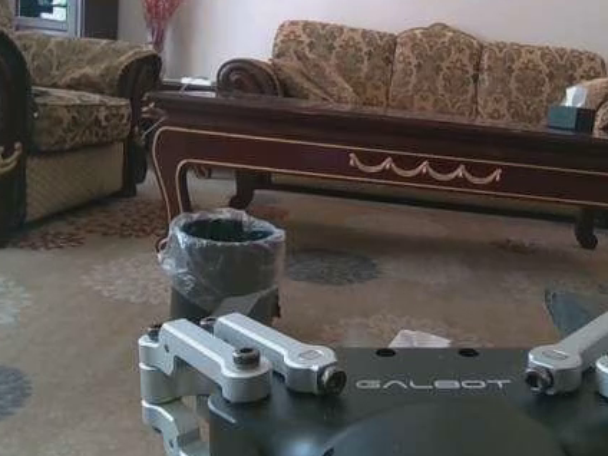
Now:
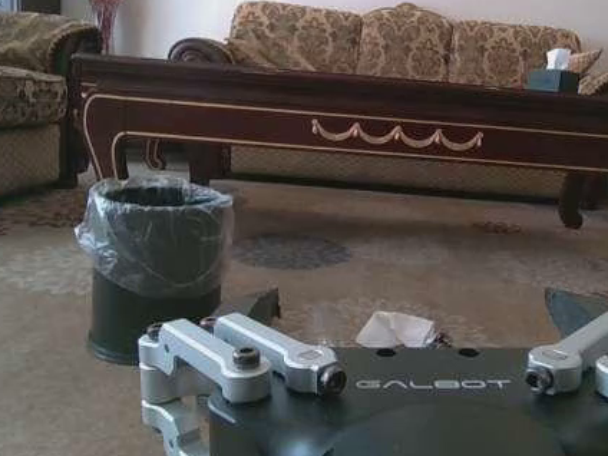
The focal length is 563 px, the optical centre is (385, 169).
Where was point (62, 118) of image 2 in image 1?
[126, 136]
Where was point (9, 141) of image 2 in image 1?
[83, 158]
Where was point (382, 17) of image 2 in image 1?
[415, 38]
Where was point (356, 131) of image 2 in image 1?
[388, 164]
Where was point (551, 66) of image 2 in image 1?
[568, 103]
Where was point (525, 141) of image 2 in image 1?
[539, 177]
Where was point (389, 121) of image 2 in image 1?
[418, 156]
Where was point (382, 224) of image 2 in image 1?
[409, 240]
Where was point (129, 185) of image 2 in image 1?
[200, 218]
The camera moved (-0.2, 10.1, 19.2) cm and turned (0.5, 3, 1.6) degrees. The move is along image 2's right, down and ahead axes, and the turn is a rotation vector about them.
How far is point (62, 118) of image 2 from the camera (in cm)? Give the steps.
Match in image 1: (126, 136)
Lens distortion: small
Corrected for the turn = (126, 136) rotated by (-0.5, -3, -1.6) degrees = (89, 148)
Shift in y = 148 - 118 = 30 px
Pixels from centre = 148 - 169 = -21 px
Depth = (focal length * move down - pixels from centre * move ahead) / shift = (563 * 10.1 - (-21) * 19.2) / 30 = (5686.3 - (-403.2)) / 30 = 6089.5 / 30 = 203.0 cm
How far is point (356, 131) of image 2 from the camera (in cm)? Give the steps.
Match in image 1: (388, 164)
Lens distortion: small
Corrected for the turn = (388, 164) rotated by (-0.5, -3, -1.6) degrees = (358, 169)
Shift in y = 169 - 131 = 38 px
Pixels from centre = 169 - 169 = 0 px
Depth = (focal length * move down - pixels from centre * move ahead) / shift = (563 * 10.1 - 0 * 19.2) / 38 = (5686.3 - 0) / 38 = 5686.3 / 38 = 149.6 cm
